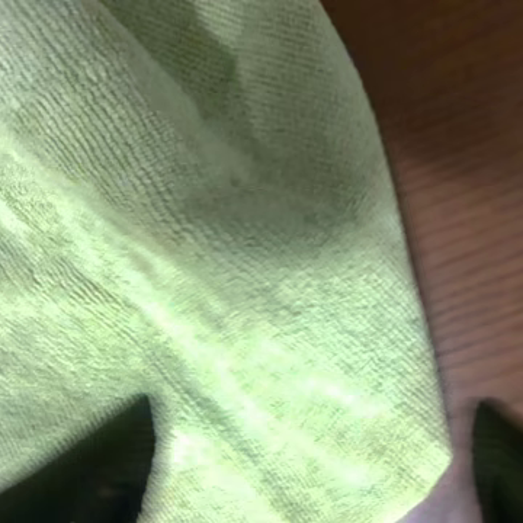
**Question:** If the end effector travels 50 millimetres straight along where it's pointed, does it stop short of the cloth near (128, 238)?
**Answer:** yes

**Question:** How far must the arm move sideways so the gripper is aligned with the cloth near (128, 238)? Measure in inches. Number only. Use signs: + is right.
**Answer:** -2.4

